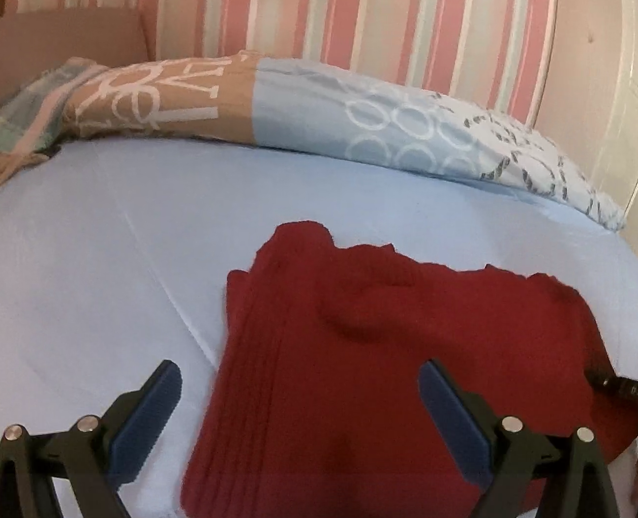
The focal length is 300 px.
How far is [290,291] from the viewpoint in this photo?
0.24m

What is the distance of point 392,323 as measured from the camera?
231 mm

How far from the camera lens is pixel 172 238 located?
1.049 feet

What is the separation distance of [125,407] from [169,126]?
66.8 cm

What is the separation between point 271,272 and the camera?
260 mm

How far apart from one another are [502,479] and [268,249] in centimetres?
26.3

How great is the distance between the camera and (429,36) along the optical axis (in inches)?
44.81

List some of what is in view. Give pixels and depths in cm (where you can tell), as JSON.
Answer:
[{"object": "brown headboard", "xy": [27, 59]}, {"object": "dark red knitted garment", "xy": [396, 383]}, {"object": "light blue bed sheet", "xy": [52, 270], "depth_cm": 24.0}]

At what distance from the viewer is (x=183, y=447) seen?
0.491 ft

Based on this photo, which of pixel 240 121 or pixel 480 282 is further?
pixel 240 121

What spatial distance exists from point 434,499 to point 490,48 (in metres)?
1.80

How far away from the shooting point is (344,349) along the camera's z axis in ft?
0.69

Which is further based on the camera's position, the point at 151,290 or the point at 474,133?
the point at 474,133

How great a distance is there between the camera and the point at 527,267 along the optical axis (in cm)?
38.8

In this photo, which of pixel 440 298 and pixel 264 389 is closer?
pixel 264 389

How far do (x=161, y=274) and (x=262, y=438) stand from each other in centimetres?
19.8

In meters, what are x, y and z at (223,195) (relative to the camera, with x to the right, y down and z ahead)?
(-0.135, -0.093, 0.414)

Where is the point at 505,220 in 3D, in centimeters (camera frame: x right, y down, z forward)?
(36.3, -7.9, 50.6)
